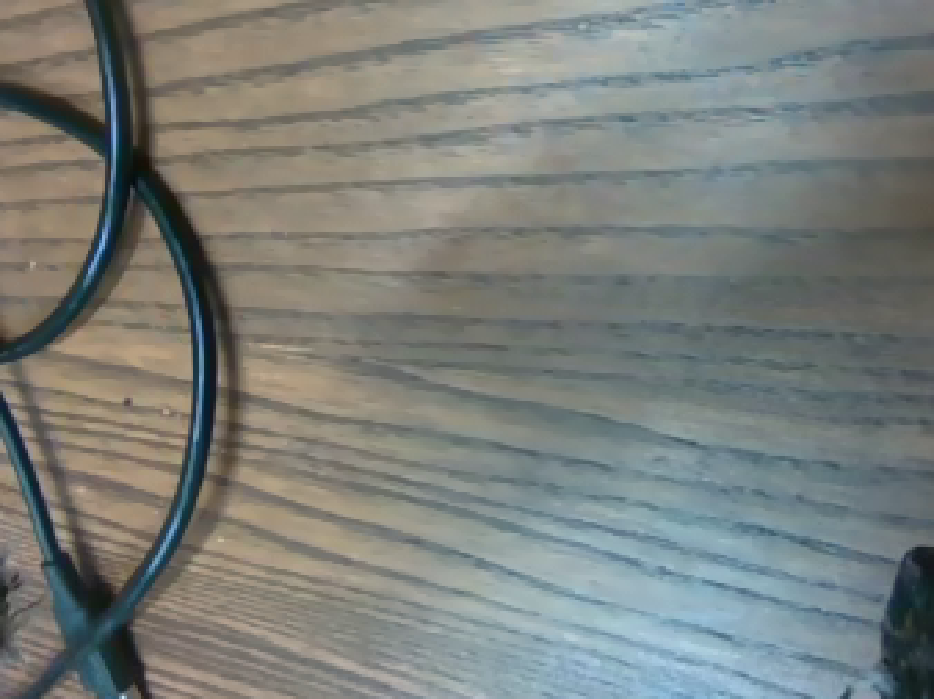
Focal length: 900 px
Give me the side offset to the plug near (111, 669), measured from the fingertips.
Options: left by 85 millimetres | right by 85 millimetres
left by 85 millimetres
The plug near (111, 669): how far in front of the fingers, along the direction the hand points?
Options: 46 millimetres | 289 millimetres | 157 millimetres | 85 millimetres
85 millimetres
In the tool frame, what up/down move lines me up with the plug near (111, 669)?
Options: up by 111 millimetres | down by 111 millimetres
down by 111 millimetres
